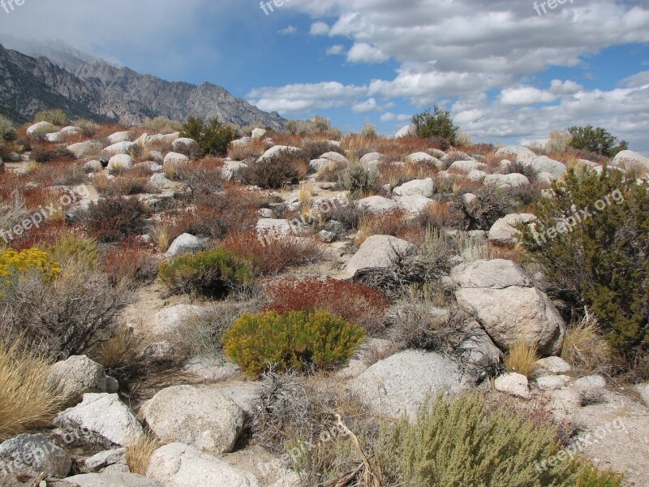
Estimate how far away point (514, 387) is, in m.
4.45
